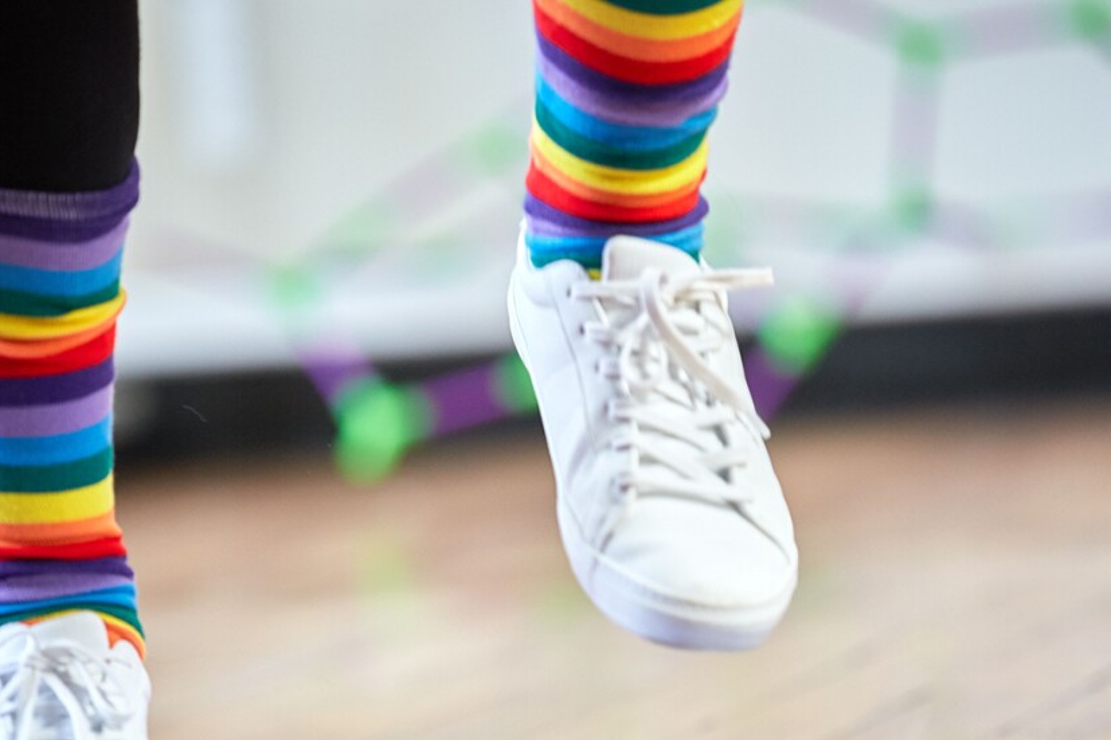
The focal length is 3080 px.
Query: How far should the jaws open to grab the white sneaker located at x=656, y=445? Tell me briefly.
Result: 3.3 inches wide.
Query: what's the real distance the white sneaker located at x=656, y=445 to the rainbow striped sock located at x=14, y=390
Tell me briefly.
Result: Estimated: 10.0 inches.
